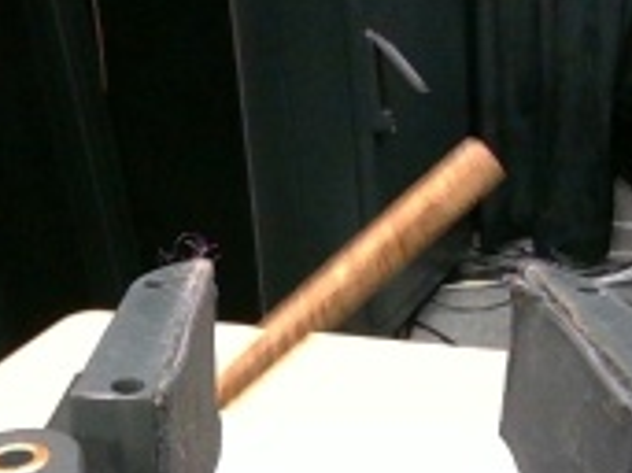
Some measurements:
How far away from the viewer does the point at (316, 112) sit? 1.55 meters
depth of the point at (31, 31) 1.39 meters
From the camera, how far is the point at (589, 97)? 1.94 meters
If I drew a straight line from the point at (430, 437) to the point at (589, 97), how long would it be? 1.66 meters
